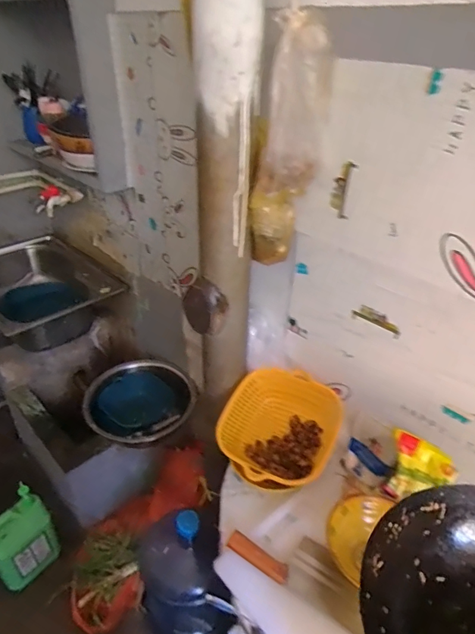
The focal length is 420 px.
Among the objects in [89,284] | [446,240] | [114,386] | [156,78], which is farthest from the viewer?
[89,284]

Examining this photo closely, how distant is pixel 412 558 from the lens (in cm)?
54.6

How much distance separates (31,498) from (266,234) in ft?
3.826

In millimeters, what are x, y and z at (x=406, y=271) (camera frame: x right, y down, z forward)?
(290, -77, 726)

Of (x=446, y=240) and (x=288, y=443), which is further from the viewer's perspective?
(x=288, y=443)

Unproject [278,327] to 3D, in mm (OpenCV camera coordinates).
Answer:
(97, 25, 997)

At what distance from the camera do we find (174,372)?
1522 mm

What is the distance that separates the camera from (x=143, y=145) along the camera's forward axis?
3.943 ft

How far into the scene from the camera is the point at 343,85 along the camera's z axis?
26.49 inches

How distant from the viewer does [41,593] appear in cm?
133.3

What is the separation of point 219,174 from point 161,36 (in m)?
0.501

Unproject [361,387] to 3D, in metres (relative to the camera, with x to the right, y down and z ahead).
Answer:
(0.264, 0.150, 0.902)

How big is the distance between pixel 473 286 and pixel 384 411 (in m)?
0.337

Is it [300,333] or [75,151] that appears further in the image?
[75,151]

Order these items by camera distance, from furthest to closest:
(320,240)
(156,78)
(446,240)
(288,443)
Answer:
(156,78)
(288,443)
(320,240)
(446,240)

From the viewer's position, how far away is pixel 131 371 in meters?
1.487

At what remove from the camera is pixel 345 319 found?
33.57 inches

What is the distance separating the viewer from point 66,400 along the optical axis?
1810 mm

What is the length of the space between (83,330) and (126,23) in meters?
1.029

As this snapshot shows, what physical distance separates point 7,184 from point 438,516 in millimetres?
1819

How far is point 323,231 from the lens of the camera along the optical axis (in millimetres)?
812

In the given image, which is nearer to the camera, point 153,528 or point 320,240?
point 320,240

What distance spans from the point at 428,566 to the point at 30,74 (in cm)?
202.5
